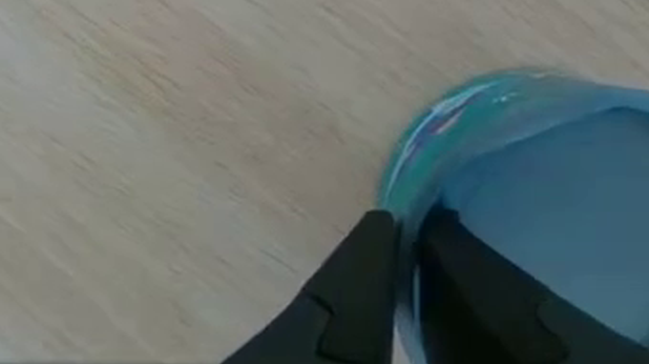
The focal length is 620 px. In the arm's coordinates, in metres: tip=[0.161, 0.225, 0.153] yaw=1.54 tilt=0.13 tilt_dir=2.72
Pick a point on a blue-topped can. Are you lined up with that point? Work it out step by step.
Blue-topped can: pixel (581, 223)
Spot straight below the gripper: (396, 194)
Offset right in the picture ≈ 0.037 m
Offset up in the picture ≈ -0.005 m
Picture right, in the arm's axes = (cos(yaw), sin(yaw)) = (cos(1.54), sin(1.54)) = (0.031, 1.000)
Picture up, in the arm's axes = (-sin(yaw), cos(yaw)) = (-1.000, 0.031)
Move = offset right · picture right + offset up · picture up = 0.037 · (0.031, 1.000) + (-0.005) · (-1.000, 0.031) = (0.006, 0.037) m
New position = tip + move = (0.161, 0.225) + (0.006, 0.037) = (0.167, 0.262) m
Length of the move = √(0.006² + 0.037²) = 0.037 m
Lined up (within 0.02 m)? 0.037 ≥ 0.02, so no
